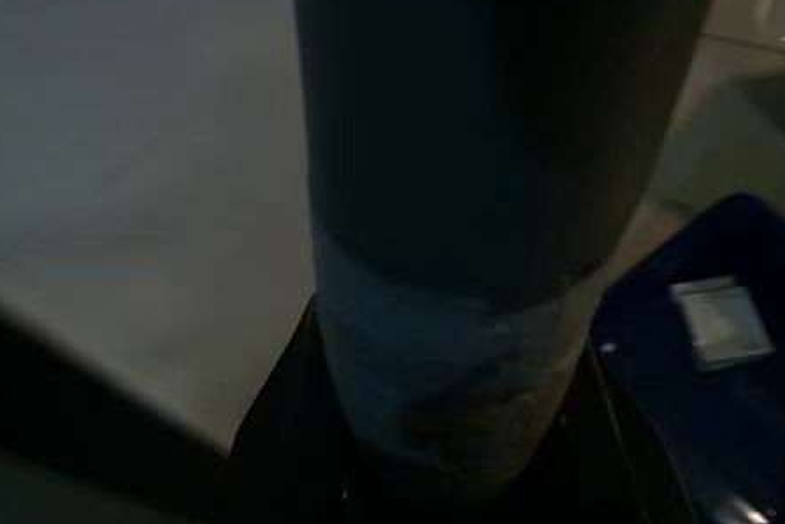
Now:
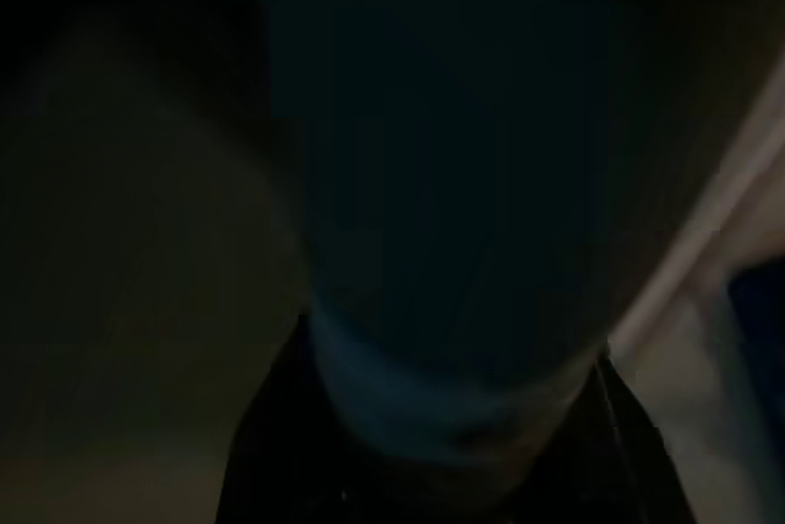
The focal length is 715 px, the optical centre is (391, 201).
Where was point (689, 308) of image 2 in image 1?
hidden
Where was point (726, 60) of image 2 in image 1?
on the gripper
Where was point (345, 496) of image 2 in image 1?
on the gripper
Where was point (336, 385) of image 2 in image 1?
on the gripper
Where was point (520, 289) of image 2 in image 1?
on the gripper
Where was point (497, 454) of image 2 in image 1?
on the gripper
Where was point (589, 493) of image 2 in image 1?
on the gripper
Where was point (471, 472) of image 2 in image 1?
on the gripper
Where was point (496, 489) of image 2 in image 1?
on the gripper
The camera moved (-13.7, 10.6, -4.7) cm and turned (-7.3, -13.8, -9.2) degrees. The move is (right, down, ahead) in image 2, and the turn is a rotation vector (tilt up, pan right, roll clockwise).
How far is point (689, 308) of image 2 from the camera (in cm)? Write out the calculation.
Same point in image 1: hidden, so can't triangulate
Estimated depth ≈ 75.2 cm
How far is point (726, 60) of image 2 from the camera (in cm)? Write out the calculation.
Same point in image 1: it moves with the camera, so can't triangulate
Estimated depth ≈ 4.3 cm
